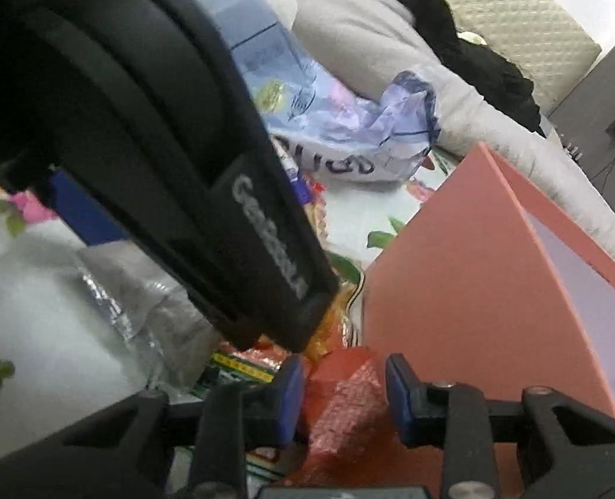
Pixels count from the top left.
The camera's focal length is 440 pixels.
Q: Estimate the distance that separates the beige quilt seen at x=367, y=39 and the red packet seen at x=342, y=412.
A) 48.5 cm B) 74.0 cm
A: A
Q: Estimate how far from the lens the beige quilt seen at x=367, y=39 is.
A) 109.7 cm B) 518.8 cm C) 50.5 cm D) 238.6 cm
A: C
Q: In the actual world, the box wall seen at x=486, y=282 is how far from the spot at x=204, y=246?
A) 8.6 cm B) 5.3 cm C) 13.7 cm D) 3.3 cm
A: C
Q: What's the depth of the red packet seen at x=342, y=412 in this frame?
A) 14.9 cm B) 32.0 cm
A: A
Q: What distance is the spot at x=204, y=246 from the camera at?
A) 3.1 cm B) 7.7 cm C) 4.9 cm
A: B
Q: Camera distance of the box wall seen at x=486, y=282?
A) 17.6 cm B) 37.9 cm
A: A
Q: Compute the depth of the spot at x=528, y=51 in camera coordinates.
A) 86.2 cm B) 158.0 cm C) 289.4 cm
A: B
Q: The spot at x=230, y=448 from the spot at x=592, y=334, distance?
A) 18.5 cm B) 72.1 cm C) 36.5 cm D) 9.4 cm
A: C
